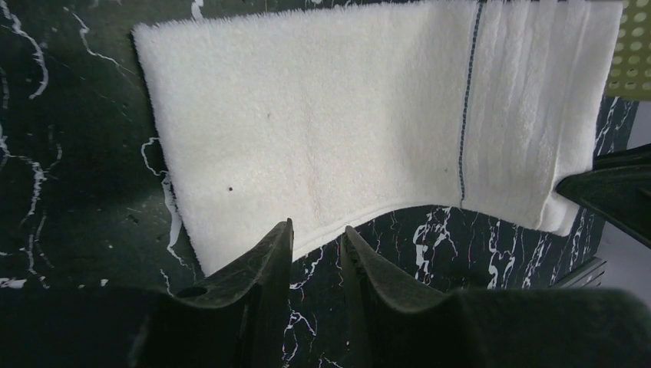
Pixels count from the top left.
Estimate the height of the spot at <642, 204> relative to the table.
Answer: approximately 15.5 centimeters
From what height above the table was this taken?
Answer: approximately 20.5 centimeters
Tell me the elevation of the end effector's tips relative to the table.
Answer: approximately 8.9 centimeters
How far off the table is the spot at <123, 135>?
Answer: approximately 0.0 centimeters
